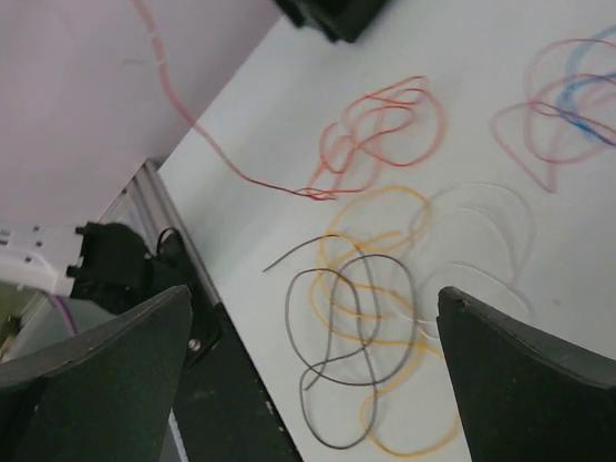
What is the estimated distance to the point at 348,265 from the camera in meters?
0.430

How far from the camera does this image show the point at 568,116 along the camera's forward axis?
13.92 inches

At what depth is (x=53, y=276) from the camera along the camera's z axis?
1.401 feet

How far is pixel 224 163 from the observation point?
24.72 inches

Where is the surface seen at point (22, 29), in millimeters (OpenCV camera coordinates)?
(-377, -266, 582)

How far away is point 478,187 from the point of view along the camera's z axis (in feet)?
1.242

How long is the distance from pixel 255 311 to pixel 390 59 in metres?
0.328

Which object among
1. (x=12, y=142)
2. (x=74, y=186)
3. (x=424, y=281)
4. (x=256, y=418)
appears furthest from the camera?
(x=74, y=186)

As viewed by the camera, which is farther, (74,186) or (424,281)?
(74,186)

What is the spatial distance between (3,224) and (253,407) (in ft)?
0.998

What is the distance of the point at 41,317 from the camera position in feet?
2.618

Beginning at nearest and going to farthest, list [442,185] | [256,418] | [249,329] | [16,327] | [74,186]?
[442,185] → [256,418] → [249,329] → [74,186] → [16,327]

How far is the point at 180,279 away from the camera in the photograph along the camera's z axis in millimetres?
536

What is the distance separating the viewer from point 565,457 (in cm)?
7.0

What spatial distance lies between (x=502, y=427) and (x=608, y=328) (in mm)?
246

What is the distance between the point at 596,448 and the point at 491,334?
0.128ft

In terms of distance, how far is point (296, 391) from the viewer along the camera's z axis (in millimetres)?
412

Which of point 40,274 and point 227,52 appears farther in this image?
point 227,52

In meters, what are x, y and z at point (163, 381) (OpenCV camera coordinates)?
(-0.041, 0.043, 0.121)

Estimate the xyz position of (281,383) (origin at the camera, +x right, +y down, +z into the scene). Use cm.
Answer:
(-2.6, 15.2, 42.6)

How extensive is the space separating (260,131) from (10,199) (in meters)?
0.433

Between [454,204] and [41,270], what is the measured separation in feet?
1.307
